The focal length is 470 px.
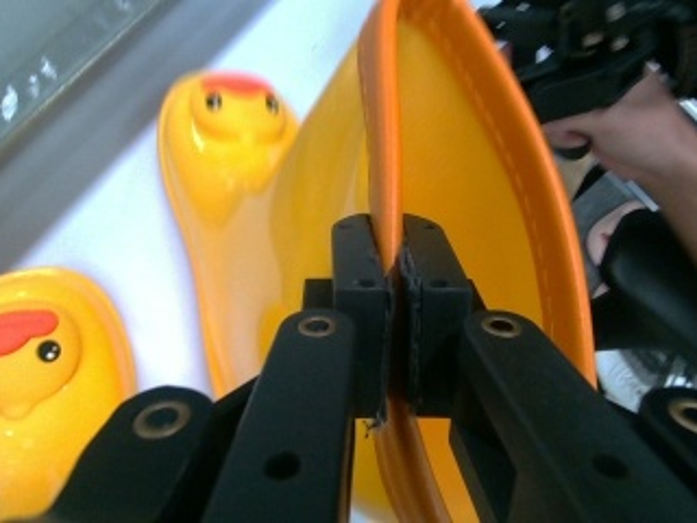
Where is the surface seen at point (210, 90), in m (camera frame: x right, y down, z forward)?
(-0.075, -0.093, 0.257)

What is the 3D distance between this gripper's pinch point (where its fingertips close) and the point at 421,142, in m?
0.082

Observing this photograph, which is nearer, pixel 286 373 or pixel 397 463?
pixel 286 373

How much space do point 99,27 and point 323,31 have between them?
0.444 feet

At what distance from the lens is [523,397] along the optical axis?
0.199ft

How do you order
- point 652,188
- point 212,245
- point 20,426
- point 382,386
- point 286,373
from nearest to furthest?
1. point 286,373
2. point 382,386
3. point 20,426
4. point 212,245
5. point 652,188

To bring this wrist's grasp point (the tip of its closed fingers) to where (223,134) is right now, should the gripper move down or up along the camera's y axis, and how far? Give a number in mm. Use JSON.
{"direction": "up", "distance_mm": 64}

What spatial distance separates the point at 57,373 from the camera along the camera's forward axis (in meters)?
0.195

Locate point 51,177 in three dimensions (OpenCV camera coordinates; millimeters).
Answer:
(-156, -44, 248)

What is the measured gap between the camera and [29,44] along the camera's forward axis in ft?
0.825

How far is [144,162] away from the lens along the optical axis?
0.869 feet

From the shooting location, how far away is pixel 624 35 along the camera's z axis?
250 mm

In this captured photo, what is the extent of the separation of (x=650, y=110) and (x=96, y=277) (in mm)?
338

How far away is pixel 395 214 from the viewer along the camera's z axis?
0.335ft

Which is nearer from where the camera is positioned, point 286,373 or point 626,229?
point 286,373

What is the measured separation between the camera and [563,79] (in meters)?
0.265

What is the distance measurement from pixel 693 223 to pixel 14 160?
1.426 ft

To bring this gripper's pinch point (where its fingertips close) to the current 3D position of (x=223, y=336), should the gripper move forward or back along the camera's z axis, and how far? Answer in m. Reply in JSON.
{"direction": "forward", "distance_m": 0.139}

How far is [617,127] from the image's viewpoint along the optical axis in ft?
0.962

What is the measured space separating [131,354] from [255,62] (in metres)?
0.189

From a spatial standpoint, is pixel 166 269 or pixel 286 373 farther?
pixel 166 269

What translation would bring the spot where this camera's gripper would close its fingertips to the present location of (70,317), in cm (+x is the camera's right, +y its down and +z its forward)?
(-12.7, 2.9, 9.9)

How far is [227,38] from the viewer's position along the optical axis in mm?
292

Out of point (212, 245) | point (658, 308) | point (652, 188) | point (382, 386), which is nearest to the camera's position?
point (382, 386)

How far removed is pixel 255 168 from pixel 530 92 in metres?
0.161

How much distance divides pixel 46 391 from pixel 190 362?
0.247 feet

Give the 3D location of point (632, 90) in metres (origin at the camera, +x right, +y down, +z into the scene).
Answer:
(0.174, -0.105, 0.286)
